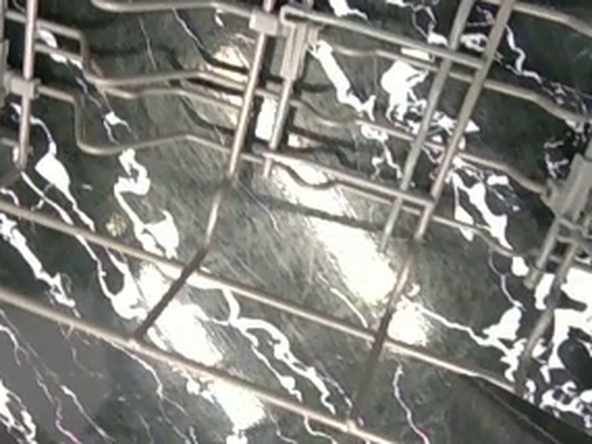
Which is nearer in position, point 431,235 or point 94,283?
point 431,235

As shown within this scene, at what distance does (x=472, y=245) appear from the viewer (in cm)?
35.3

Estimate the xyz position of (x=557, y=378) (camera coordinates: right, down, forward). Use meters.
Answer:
(0.117, 0.071, 0.373)

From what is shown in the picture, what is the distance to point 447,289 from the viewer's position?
365 mm

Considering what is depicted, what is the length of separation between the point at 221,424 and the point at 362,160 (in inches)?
6.93

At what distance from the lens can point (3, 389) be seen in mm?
467

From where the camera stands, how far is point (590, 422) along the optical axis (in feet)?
1.243

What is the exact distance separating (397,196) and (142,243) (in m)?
0.133

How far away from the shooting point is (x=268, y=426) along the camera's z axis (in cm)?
42.8

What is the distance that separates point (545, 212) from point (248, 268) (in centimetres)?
13.4

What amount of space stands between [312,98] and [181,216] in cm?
8.8

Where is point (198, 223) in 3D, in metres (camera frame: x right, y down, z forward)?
(-0.046, 0.001, 0.381)

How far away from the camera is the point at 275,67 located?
1.102ft

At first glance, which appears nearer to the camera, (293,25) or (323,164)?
(293,25)

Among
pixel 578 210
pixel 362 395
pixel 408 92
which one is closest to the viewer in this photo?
pixel 578 210

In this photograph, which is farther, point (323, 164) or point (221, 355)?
point (221, 355)

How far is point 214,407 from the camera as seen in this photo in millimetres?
431

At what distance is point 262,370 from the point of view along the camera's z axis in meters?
0.412

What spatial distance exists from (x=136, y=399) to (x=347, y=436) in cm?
12.0

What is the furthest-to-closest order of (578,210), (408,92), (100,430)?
(100,430) → (408,92) → (578,210)

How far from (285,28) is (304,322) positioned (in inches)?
5.68

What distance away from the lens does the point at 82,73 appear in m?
0.358

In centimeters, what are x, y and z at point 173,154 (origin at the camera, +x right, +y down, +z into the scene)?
(-5.6, -3.0, 36.7)
